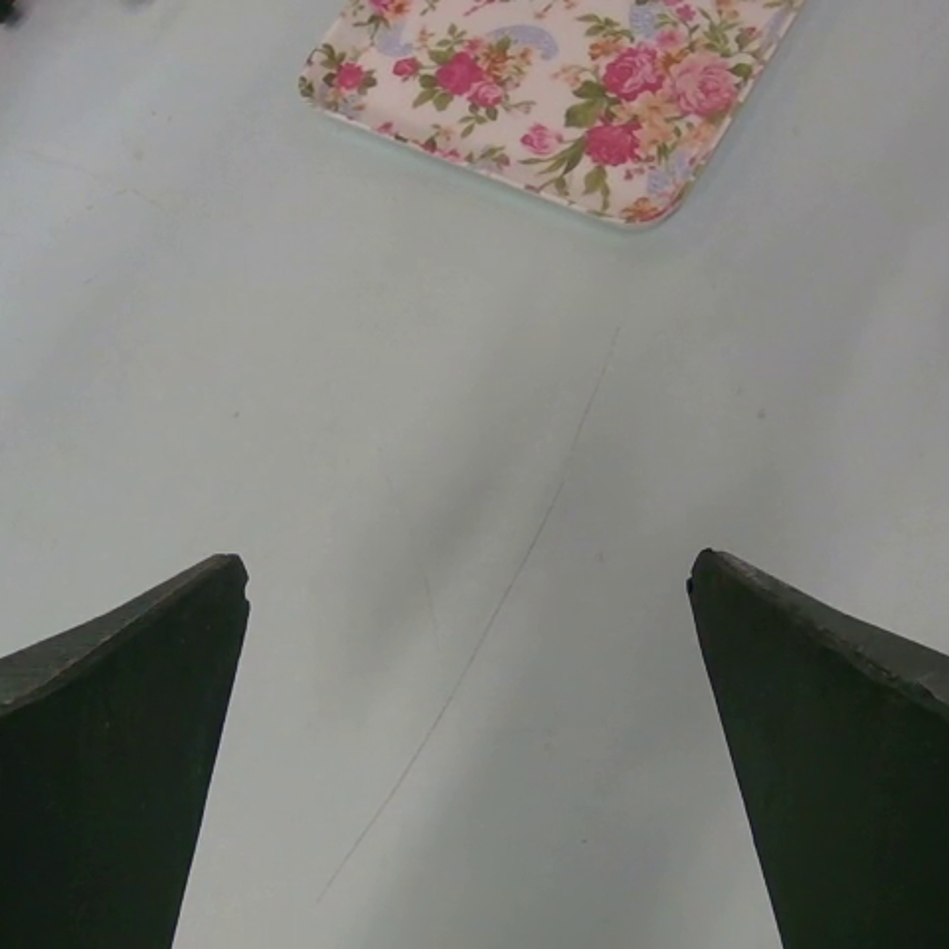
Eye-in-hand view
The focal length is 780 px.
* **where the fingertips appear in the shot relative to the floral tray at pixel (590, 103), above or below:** below
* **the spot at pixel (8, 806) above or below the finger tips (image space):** below
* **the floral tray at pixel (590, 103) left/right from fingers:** 6 centimetres right
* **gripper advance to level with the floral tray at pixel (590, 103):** 29 centimetres
